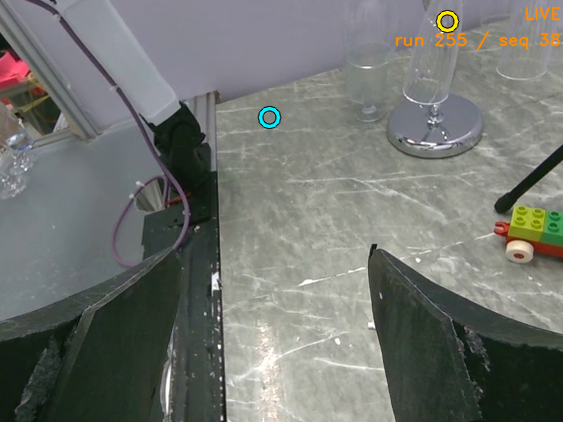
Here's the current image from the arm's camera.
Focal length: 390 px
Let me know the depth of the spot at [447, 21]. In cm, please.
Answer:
45.5 centimetres
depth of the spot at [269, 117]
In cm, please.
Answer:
76.8 centimetres
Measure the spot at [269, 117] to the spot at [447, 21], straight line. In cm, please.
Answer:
38.5 centimetres
